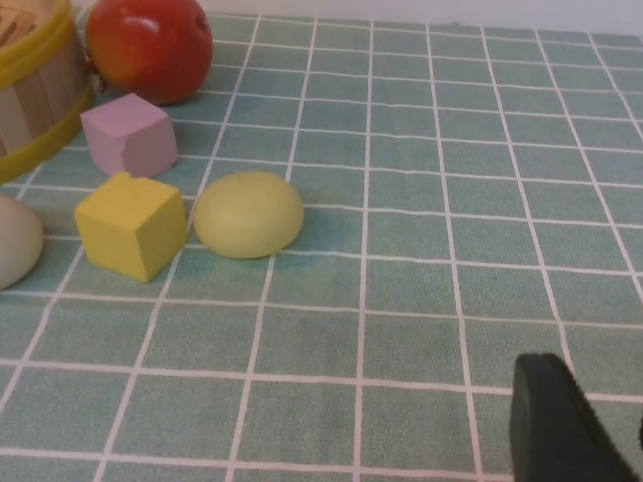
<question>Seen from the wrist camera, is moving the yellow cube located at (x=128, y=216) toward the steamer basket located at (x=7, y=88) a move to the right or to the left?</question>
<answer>left</answer>
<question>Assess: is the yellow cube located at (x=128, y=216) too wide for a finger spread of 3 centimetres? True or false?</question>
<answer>true</answer>
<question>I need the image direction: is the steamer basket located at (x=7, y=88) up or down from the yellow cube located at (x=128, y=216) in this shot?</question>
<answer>up</answer>
